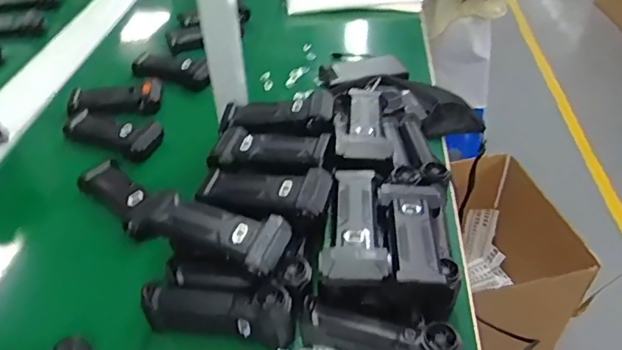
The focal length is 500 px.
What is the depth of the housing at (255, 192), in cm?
57.8
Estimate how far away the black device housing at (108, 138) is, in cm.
80.6
